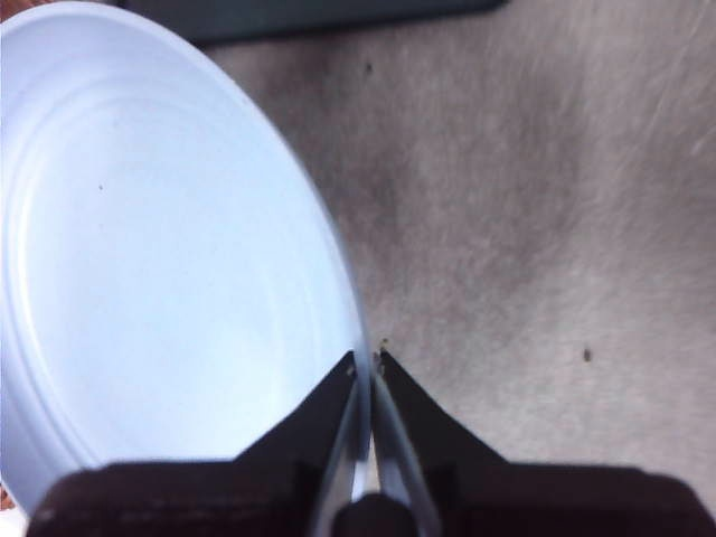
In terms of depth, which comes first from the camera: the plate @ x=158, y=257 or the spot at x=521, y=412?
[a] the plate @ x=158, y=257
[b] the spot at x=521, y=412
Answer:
[a] the plate @ x=158, y=257
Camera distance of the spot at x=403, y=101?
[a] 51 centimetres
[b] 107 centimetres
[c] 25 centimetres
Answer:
[c] 25 centimetres
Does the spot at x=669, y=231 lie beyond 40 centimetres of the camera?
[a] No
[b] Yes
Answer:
[a] No
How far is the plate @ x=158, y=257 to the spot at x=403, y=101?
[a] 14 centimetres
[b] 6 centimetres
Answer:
[a] 14 centimetres
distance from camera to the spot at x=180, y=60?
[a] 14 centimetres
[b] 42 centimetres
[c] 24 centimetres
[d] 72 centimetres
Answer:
[a] 14 centimetres
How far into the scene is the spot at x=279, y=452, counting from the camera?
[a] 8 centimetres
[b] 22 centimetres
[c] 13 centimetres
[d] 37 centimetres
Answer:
[a] 8 centimetres
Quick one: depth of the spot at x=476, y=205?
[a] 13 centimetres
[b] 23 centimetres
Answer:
[b] 23 centimetres
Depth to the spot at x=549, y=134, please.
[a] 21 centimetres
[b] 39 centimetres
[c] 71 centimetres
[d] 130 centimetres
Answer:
[a] 21 centimetres
